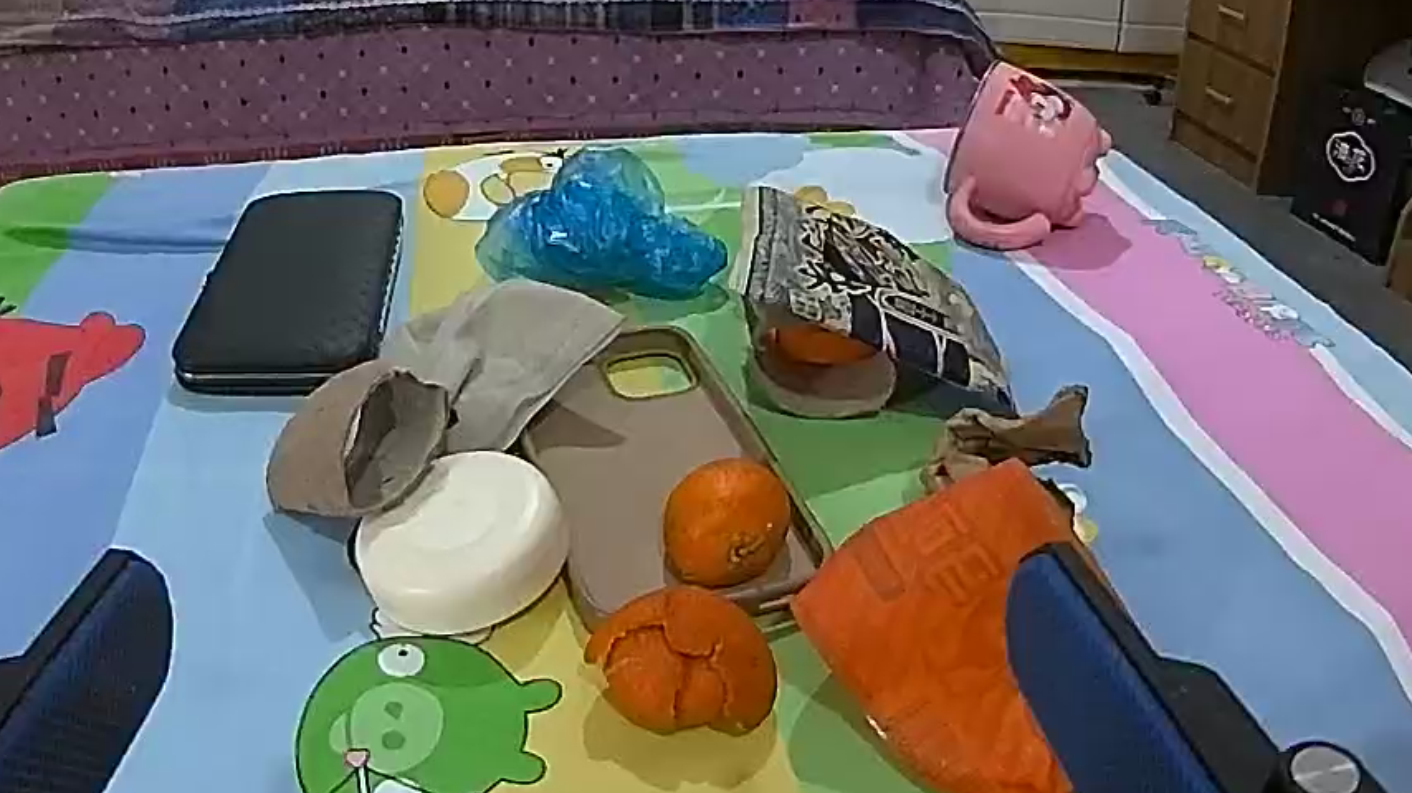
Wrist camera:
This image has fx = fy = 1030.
Query: In a camera frame with z pointing forward, is the z-offset from the black wallet to the white round soap positive or negative?
(A) negative
(B) positive
Result: (A) negative
Query: Compared with the white round soap, does the black wallet have more room between it and the photo's bottom edge?
(A) no
(B) yes
Result: (B) yes
Query: Someone directly in front of the camera, looking back at it, wants to face the white round soap. Should they turn left or right?
(A) right
(B) left
Result: (A) right
Query: Rotating the image by a half turn, which half holds the black wallet, right or left?
(A) right
(B) left
Result: (A) right
